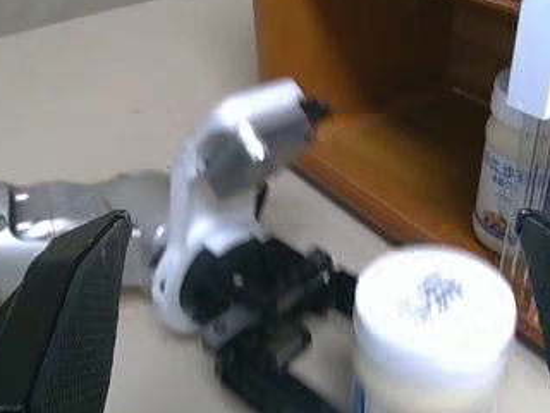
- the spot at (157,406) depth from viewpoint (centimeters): 28.7
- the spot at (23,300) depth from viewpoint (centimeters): 8.2
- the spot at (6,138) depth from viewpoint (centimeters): 47.8
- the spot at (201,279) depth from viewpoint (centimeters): 28.5
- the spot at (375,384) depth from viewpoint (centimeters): 22.2
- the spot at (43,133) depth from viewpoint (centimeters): 48.0
